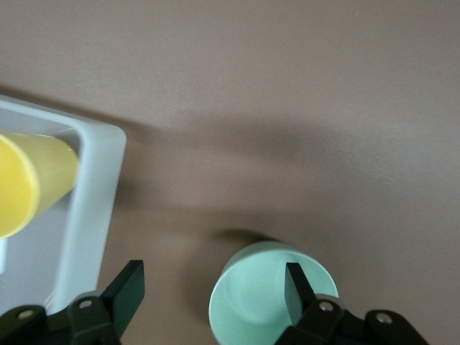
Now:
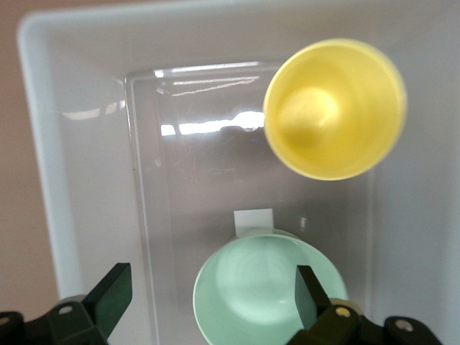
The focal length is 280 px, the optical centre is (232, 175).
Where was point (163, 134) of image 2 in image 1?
out of view
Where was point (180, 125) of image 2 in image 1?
out of view
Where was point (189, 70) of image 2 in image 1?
out of view
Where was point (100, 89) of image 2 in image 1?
out of view
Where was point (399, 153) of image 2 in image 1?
[126, 216]
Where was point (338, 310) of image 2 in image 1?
on the gripper
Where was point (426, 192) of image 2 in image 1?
[142, 254]
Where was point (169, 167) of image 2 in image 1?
out of view
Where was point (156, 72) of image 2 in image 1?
out of view
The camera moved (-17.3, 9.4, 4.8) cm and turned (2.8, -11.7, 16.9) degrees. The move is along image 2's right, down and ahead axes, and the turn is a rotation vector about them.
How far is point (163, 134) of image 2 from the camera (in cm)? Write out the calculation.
In image 1: out of view, so can't triangulate
Depth ≈ 25.6 cm
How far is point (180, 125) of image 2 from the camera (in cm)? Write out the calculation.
In image 1: out of view, so can't triangulate
Depth ≈ 25.3 cm
